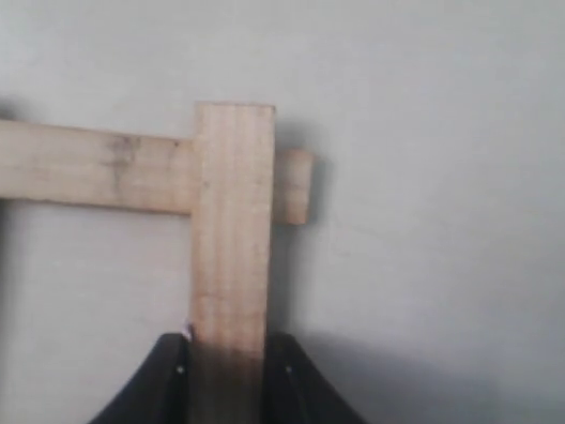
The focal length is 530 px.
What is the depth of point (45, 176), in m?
0.111
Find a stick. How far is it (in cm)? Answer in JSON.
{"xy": [235, 139], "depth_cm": 10.3}
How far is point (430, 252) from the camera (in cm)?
12.3
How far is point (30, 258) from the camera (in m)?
0.127
